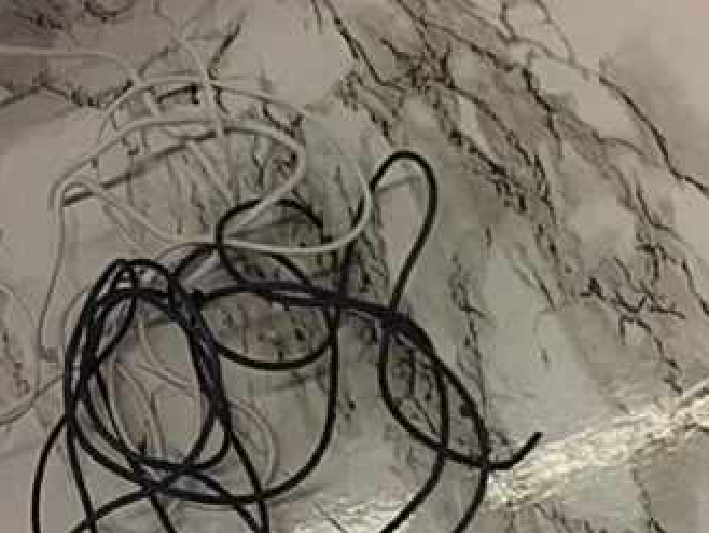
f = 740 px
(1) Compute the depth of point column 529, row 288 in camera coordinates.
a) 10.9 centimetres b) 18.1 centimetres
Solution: b)
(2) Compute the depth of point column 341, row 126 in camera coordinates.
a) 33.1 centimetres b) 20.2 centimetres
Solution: b)
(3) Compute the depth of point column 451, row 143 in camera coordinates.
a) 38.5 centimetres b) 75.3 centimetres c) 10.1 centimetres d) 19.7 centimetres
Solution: d)
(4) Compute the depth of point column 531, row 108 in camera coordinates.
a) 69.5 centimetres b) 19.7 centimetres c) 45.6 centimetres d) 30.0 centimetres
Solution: b)
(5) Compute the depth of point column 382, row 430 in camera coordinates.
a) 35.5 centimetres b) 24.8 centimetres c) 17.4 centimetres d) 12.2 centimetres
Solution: c)
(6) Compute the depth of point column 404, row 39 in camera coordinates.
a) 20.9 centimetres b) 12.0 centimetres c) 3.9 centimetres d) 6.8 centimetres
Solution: a)
